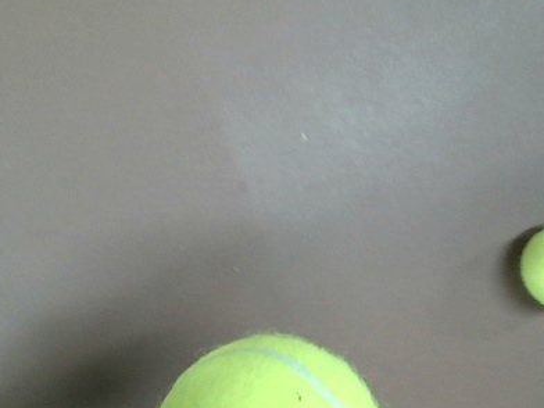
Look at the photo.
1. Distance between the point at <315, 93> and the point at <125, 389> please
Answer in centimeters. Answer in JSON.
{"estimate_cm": 25.6}
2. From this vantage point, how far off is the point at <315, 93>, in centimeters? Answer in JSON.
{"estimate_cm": 39.3}
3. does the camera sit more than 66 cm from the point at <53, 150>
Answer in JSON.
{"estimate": false}
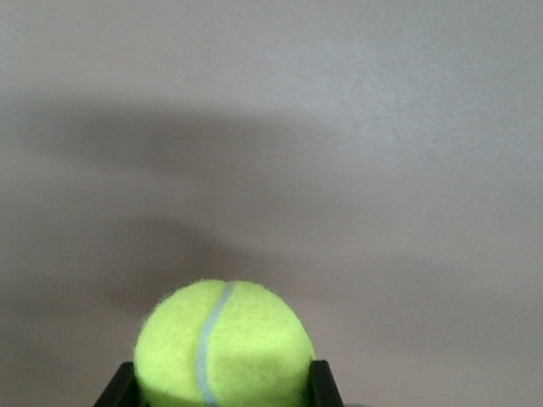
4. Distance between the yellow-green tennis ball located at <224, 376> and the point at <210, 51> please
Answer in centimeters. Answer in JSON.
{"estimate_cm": 19.2}
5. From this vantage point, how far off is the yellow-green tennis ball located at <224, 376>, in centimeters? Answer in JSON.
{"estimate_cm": 12.3}
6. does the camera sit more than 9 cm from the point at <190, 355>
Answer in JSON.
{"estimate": true}
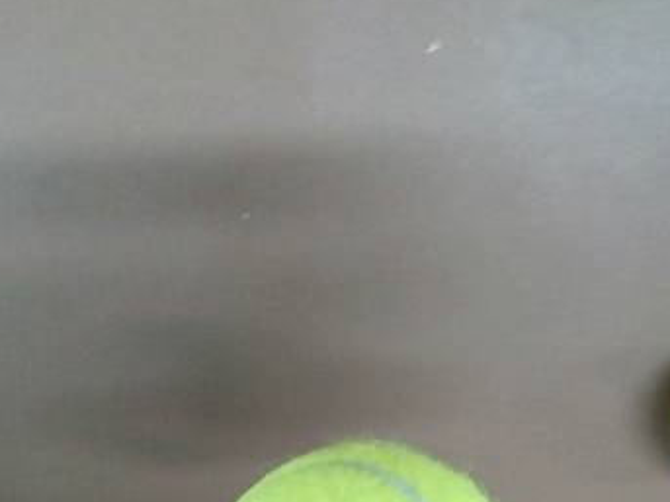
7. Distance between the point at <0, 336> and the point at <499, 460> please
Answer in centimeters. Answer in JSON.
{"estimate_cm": 23.7}
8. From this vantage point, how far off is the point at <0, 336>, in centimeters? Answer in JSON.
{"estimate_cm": 35.9}
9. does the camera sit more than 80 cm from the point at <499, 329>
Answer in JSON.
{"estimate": false}
